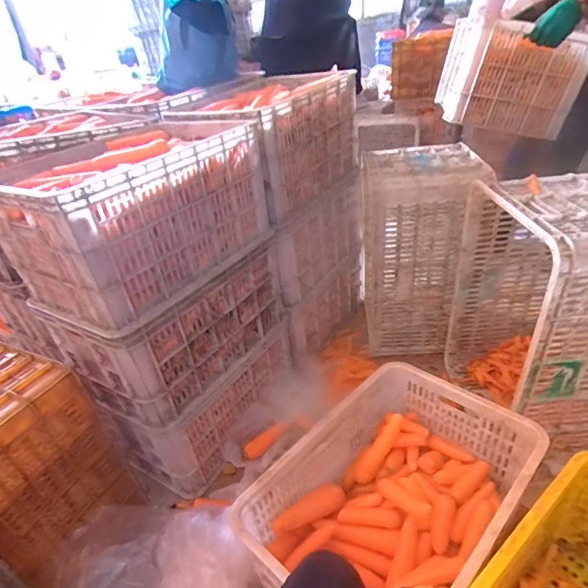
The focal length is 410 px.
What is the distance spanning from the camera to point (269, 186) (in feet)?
3.49

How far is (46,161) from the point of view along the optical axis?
0.89 m

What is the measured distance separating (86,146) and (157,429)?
65.9cm

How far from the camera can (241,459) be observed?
3.596 ft

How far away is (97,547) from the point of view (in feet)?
2.56

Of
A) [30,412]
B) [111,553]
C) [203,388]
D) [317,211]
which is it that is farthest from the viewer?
[317,211]

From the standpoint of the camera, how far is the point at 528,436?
2.526 feet

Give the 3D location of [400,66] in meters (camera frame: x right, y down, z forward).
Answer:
(0.637, -1.349, 2.596)

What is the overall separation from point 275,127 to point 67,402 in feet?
2.49

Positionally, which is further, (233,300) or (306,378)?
(306,378)

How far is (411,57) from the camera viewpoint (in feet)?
8.13

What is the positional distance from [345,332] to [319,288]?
26.9 centimetres

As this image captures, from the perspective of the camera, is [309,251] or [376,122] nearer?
[309,251]

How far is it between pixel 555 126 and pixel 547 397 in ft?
3.03

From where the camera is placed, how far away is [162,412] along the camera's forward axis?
87.1 centimetres

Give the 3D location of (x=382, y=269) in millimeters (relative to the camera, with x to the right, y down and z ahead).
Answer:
(255, -67, 1203)

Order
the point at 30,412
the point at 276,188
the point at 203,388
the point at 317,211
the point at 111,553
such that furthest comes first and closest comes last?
the point at 317,211, the point at 276,188, the point at 203,388, the point at 111,553, the point at 30,412

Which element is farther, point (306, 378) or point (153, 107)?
point (306, 378)

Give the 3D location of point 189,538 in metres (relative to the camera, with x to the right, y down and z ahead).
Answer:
(-0.213, 0.498, 0.797)

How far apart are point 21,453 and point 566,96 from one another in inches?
65.03

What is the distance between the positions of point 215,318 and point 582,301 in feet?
2.41

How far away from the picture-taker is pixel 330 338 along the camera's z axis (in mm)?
1519

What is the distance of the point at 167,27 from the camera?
4.256 feet
